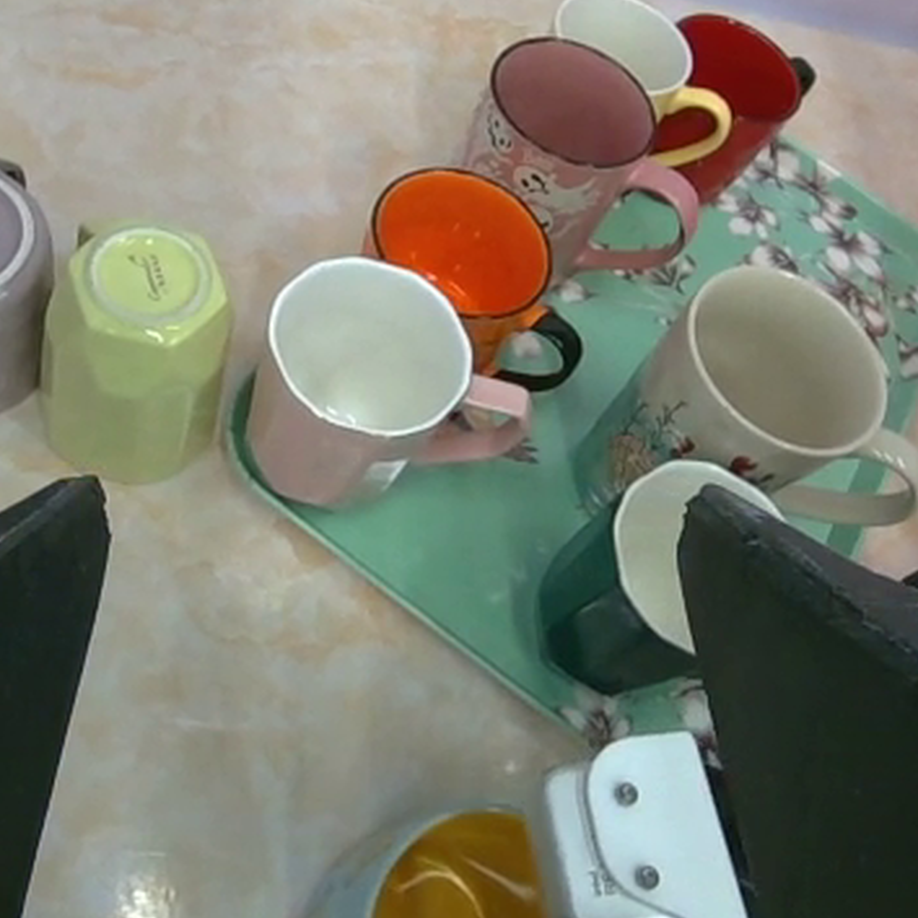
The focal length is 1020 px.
Q1. Point to a green mug.
A1. column 138, row 348

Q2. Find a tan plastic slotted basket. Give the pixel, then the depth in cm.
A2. There isn't a tan plastic slotted basket in this view.

